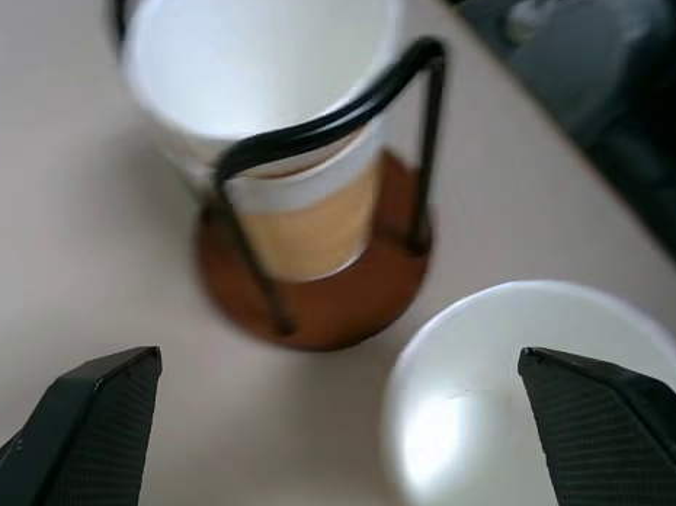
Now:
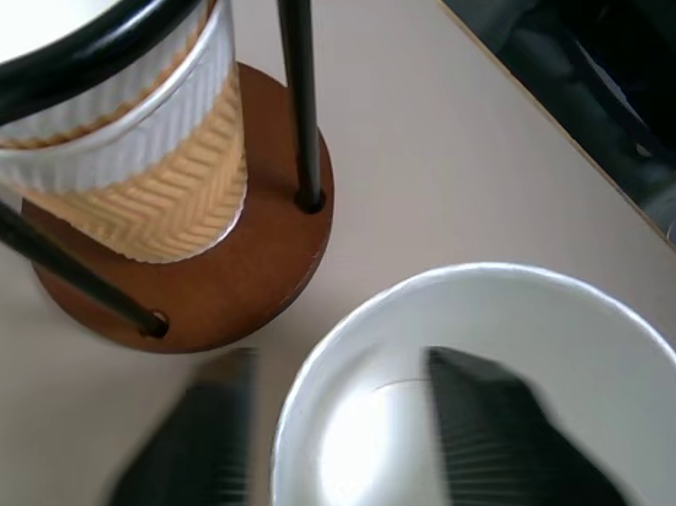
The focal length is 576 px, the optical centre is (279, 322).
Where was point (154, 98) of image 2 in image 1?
[334, 159]
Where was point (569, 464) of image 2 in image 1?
on the gripper
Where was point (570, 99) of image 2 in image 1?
[655, 198]
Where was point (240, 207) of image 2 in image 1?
[362, 248]
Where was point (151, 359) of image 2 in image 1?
[276, 352]
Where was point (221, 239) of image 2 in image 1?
[343, 269]
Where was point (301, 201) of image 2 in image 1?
[410, 245]
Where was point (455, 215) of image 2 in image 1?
[532, 274]
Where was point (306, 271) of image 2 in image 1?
[406, 301]
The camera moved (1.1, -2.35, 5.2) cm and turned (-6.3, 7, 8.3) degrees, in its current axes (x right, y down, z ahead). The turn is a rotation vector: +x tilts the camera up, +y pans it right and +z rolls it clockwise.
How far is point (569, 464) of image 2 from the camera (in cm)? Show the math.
In image 1: it moves with the camera, so can't triangulate
Estimated depth ≈ 7.2 cm
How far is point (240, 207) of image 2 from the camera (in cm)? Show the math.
In image 1: (362, 248)
Lens distortion: small
Without the rotation = (362, 248) rotated by (6.3, -7, -8.3) degrees = (276, 177)
Shift in x = 276 − 240 = 36 px
Pixels from centre = 276 − 279 = -3 px
Depth = (focal length × move right − pixels from centre × move ahead) / shift = (576 × 1.1 − (-3) × 5.2) / 36 = (633.6 − (-15.6)) / 36 = 649.2 / 36 = 18.0 cm
